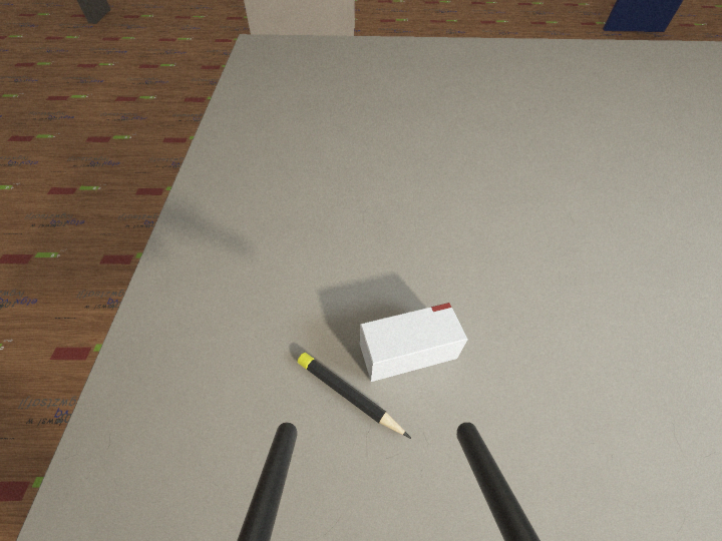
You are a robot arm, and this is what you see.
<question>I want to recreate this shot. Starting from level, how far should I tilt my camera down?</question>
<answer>~54°</answer>
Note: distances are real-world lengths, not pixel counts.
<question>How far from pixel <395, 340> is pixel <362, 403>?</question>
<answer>~5.5 cm</answer>
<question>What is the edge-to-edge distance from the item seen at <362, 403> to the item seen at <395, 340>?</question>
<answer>~1.3 cm</answer>
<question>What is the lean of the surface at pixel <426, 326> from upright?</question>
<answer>~90°</answer>
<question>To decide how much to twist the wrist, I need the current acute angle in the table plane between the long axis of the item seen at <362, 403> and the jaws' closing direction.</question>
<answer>~36°</answer>
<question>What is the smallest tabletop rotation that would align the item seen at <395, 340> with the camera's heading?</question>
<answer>~73°</answer>
